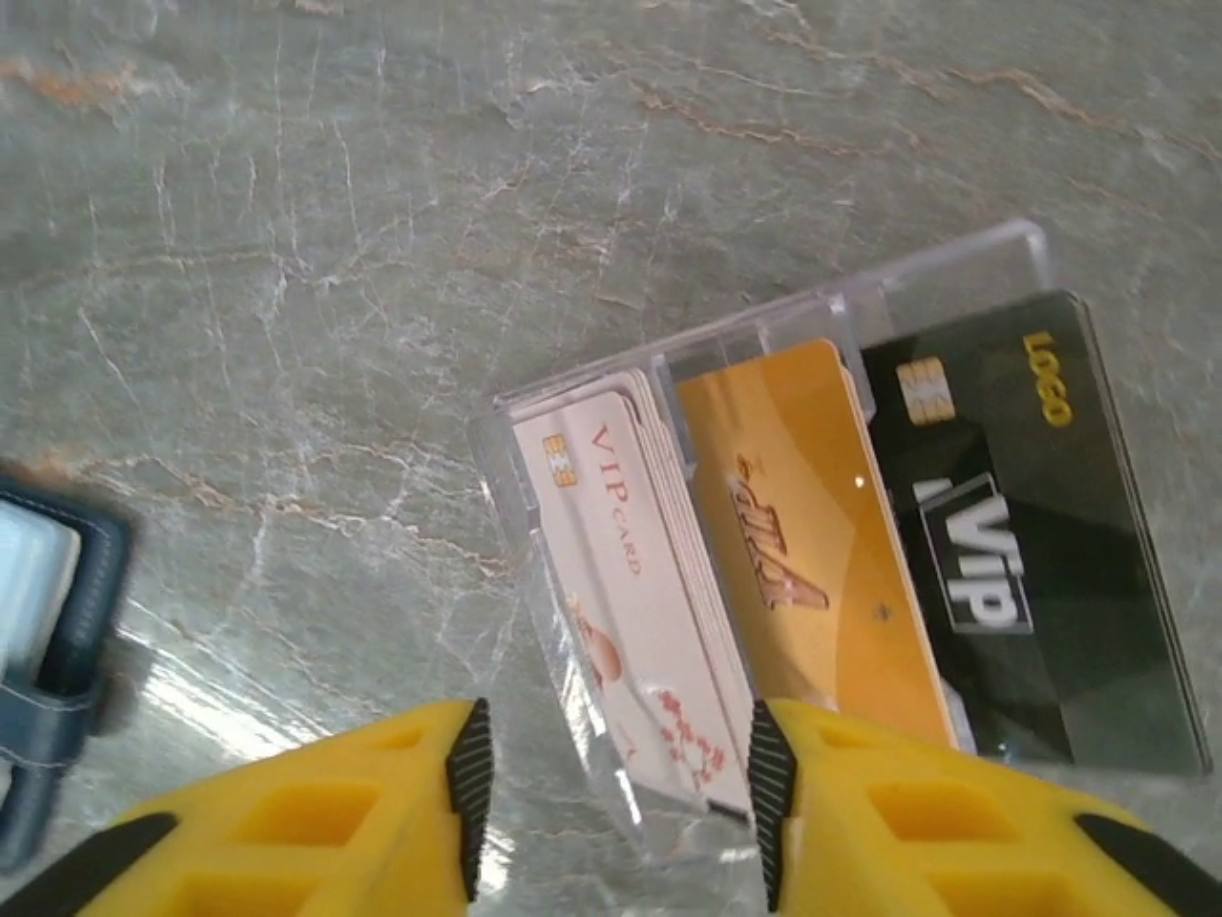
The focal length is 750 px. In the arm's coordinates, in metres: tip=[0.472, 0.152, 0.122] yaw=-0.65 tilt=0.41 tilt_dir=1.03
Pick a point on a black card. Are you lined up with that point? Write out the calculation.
Black card: at (1012, 535)
Going straight down, the gripper lands at: (635, 609)
Gap right in the picture ≈ 0.069 m
Gap up in the picture ≈ 0.018 m
Picture right, in the arm's axes = (cos(yaw), sin(yaw)) = (cos(-0.65), sin(-0.65)) = (0.796, -0.605)
Picture up, in the arm's axes = (-sin(yaw), cos(yaw)) = (0.605, 0.796)
Move = gap right * picture right + gap up * picture up = 0.069 * (0.796, -0.605) + 0.018 * (0.605, 0.796) = (0.066, -0.027) m
Goal = tip + move = (0.472, 0.152) + (0.066, -0.027) = (0.538, 0.125) m
Length of the move = sqrt(0.066^2 + (-0.027)^2) = 0.071 m
Lined up (within 0.02 m)? 0.071 >= 0.02, so no
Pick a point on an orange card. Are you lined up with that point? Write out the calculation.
Orange card: at (812, 535)
Going straight down, the gripper lands at: (635, 609)
Gap right in the picture ≈ 0.034 m
Gap up in the picture ≈ 0.017 m
Picture right, in the arm's axes = (cos(yaw), sin(yaw)) = (cos(-0.65), sin(-0.65)) = (0.796, -0.605)
Picture up, in the arm's axes = (-sin(yaw), cos(yaw)) = (0.605, 0.796)
Move = gap right * picture right + gap up * picture up = 0.034 * (0.796, -0.605) + 0.017 * (0.605, 0.796) = (0.037, -0.007) m
Goal = tip + move = (0.472, 0.152) + (0.037, -0.007) = (0.509, 0.145) m
Length of the move = sqrt(0.037^2 + (-0.007)^2) = 0.038 m
Lined up (within 0.02 m)? 0.038 >= 0.02, so no
